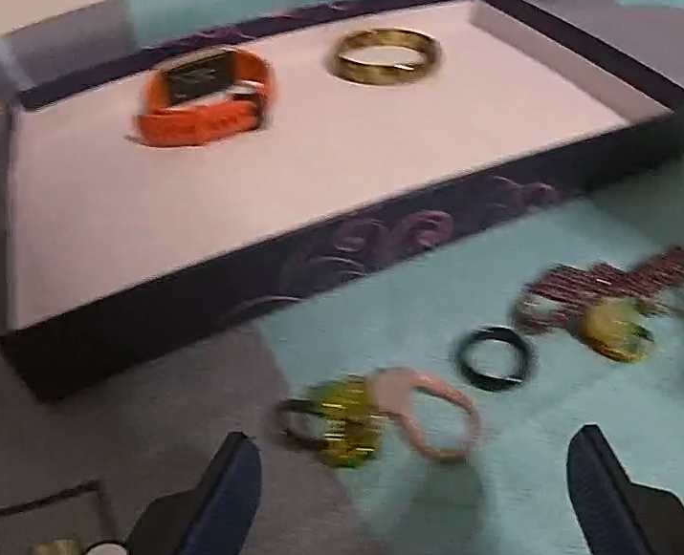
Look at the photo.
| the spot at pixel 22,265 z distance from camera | 0.21 m |
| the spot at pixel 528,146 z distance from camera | 0.25 m |
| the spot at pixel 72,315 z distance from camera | 0.15 m |
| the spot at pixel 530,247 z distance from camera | 0.21 m |
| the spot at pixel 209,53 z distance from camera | 0.29 m |
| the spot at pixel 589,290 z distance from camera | 0.19 m |
